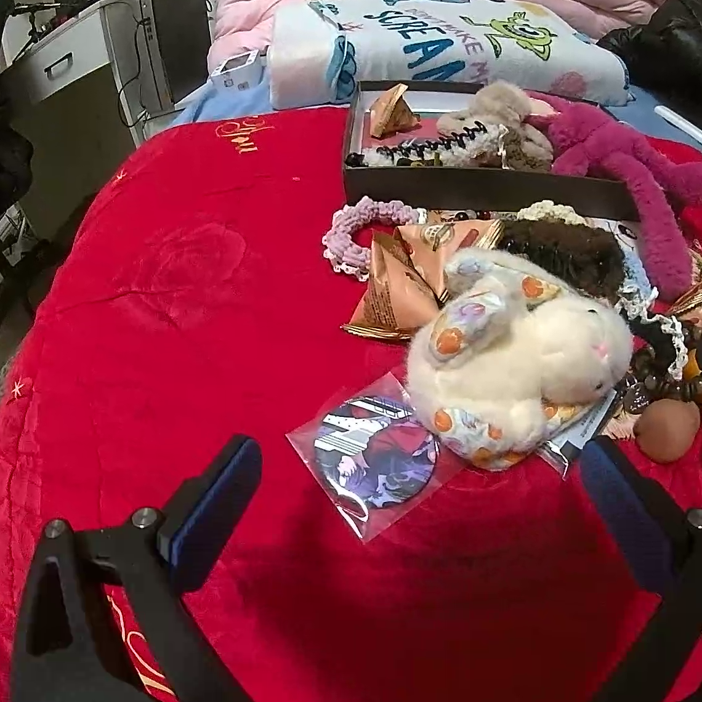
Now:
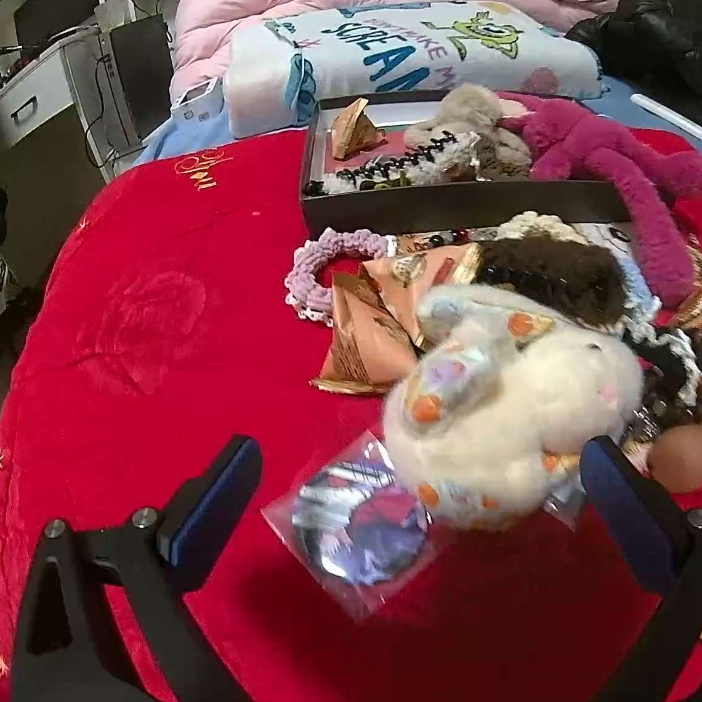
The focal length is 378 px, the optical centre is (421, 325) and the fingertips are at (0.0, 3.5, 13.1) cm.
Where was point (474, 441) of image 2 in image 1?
[486, 376]
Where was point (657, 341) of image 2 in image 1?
[649, 319]
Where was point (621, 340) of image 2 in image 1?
[618, 314]
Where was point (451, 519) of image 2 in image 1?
[460, 443]
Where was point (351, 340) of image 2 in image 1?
[385, 288]
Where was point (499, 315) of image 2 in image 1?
[515, 276]
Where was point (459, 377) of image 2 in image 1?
[480, 316]
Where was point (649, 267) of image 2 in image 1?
[652, 261]
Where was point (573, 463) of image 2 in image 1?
[568, 416]
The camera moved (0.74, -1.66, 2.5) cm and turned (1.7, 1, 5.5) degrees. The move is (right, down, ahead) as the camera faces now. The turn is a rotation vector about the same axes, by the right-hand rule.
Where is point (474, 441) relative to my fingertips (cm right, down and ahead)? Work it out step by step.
Same point in image 1: (486, 376)
Lens distortion: small
With the camera's turn undone = (486, 376) rotated by (-1.7, -1, -5.5) degrees = (485, 381)
Disparity in y = 381 - 441 = -60 px
Pixels from centre = 381 - 325 = 56 px
Depth = (focal length · move down - pixels from centre · move ahead) / disparity = (378 · (-1.66) - 56 · 2.5) / (-60) = (-627.48 - 140) / (-60) = -767.48 / (-60) = 12.8 cm
Right of the camera ≈ 1.9 cm
Down from the camera ≈ 4.1 cm
Offset = (right, down, depth) - fingertips = (1.9, 4.1, 12.8) - (0.0, 3.5, 13.1) = (1.9, 0.6, -0.3) cm
Between the fingers? yes
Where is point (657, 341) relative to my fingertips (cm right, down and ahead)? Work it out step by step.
Same point in image 1: (649, 319)
Lens distortion: too large to triangulate
Depth by eye ≈ 14.8 cm
Right of the camera ≈ 10.8 cm
Down from the camera ≈ 0.7 cm
Offset = (right, down, depth) - fingertips = (10.8, 0.7, 14.8) - (0.0, 3.5, 13.1) = (10.8, -2.8, 1.7) cm
Between the fingers? no
